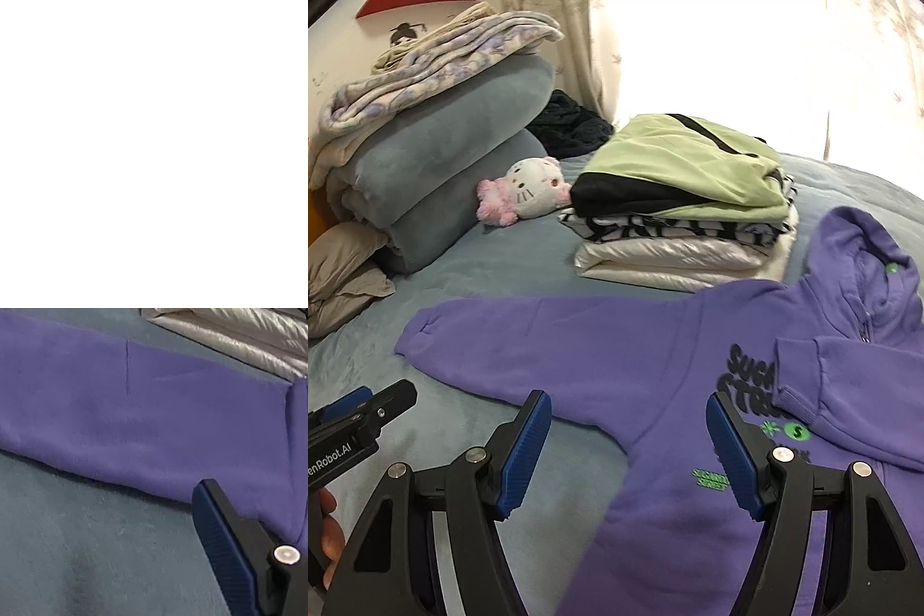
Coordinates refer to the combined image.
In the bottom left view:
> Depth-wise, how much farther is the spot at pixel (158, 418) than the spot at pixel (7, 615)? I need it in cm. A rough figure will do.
Approx. 12 cm.
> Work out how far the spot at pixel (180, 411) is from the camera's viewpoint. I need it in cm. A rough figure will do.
Approx. 34 cm.
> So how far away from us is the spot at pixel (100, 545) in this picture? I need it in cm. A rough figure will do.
Approx. 25 cm.
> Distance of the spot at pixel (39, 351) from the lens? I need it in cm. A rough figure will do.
Approx. 32 cm.
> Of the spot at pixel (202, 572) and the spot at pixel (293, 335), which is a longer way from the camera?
The spot at pixel (293, 335).
